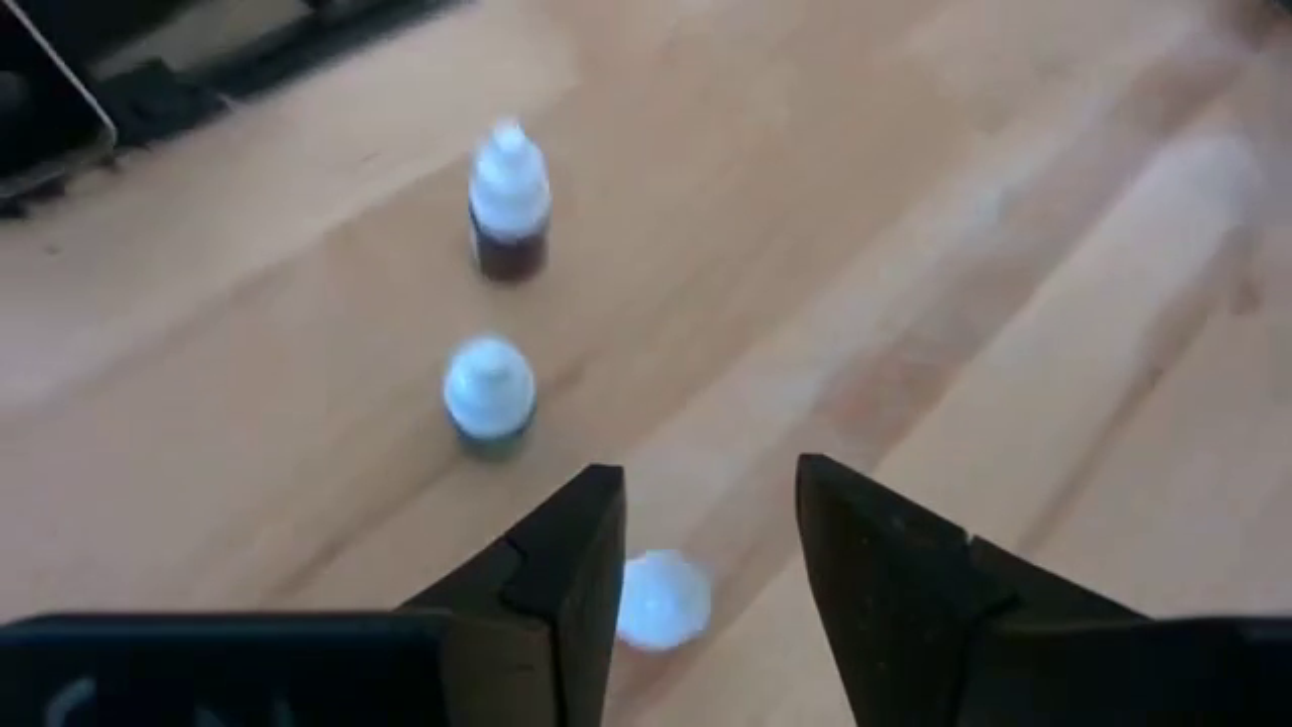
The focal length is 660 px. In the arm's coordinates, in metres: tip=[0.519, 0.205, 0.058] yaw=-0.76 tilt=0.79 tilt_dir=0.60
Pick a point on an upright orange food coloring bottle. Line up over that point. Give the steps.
Upright orange food coloring bottle: pixel (661, 602)
Going straight down, the gripper lands at: (653, 532)
Offset right in the image ≈ 0.002 m
Offset up in the image ≈ -0.016 m
Image right, in the arm's axes = (cos(yaw), sin(yaw)) = (cos(-0.76), sin(-0.76)) = (0.725, -0.689)
Image up, in the arm's axes = (-sin(yaw), cos(yaw)) = (0.689, 0.725)
Move = offset right * image right + offset up * image up = 0.002 * (0.725, -0.689) + (-0.016) * (0.689, 0.725) = (-0.010, -0.013) m
New position = tip + move = (0.519, 0.205) + (-0.010, -0.013) = (0.509, 0.192) m
Length of the move = sqrt((-0.010)^2 + (-0.013)^2) = 0.016 m
Lined up to begin with (within 0.02 m)? 0.016 < 0.02, so yes
